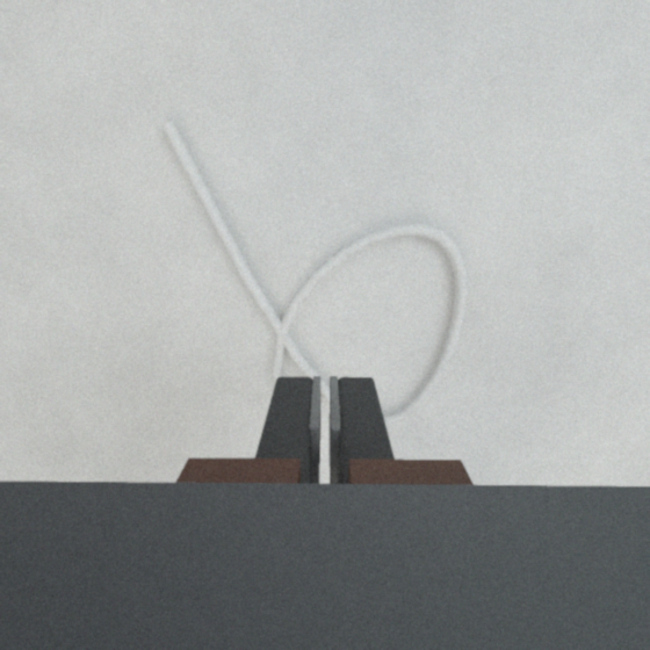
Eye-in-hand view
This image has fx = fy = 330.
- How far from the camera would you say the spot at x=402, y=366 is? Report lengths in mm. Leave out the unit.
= 221
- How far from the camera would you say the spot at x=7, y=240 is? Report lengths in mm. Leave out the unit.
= 202
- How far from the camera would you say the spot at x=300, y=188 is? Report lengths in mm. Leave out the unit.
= 184
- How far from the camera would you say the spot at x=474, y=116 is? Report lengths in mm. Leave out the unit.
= 168
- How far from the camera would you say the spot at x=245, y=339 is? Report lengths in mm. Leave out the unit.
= 219
